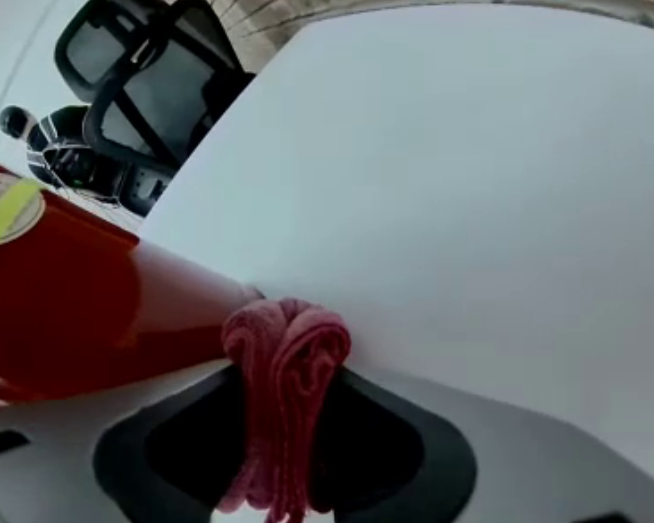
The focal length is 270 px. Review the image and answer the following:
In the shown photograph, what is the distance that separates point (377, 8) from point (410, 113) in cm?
23.3

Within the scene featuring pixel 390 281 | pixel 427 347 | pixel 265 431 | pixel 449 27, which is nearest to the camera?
pixel 265 431

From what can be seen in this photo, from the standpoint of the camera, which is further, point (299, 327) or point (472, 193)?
point (472, 193)

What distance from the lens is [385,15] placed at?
243mm

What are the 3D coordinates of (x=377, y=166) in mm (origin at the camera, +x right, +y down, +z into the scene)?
(33, -59, 165)

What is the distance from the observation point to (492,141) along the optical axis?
4.87 inches

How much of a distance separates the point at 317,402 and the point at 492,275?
0.275 feet

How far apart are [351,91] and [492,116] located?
135 mm

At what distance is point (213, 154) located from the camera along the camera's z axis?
38.3 centimetres

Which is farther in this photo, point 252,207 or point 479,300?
point 252,207

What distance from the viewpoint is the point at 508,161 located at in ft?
0.379

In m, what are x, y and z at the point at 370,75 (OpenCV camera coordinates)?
(0.043, -0.163, 0.208)

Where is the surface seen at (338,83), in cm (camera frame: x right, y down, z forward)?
(1.6, -17.6, 23.6)

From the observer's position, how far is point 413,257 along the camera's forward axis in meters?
0.130

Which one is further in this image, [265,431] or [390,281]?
[390,281]

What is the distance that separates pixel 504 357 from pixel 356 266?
3.21 inches

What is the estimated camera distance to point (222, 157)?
13.72 inches

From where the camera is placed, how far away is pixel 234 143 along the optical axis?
34.3 cm

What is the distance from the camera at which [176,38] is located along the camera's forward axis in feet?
1.545

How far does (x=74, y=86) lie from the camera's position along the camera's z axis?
38.4cm

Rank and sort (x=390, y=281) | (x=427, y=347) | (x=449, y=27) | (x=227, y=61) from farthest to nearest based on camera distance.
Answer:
1. (x=227, y=61)
2. (x=449, y=27)
3. (x=390, y=281)
4. (x=427, y=347)

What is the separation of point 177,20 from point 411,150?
0.738 m
